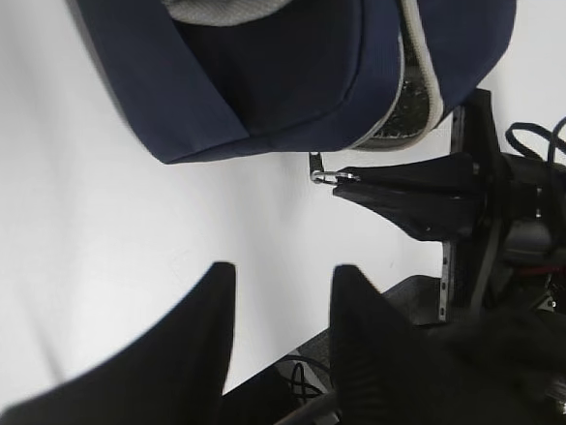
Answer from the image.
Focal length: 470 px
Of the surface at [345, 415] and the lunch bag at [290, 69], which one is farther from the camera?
The lunch bag at [290, 69] lies farther out.
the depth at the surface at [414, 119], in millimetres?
I'd say 249 mm.
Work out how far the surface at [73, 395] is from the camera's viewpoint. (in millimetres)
It's about 62 mm away.
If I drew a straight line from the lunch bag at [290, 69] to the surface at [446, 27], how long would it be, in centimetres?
10 cm or so.
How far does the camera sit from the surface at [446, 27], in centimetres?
Maybe 24 cm.
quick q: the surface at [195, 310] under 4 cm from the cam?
no
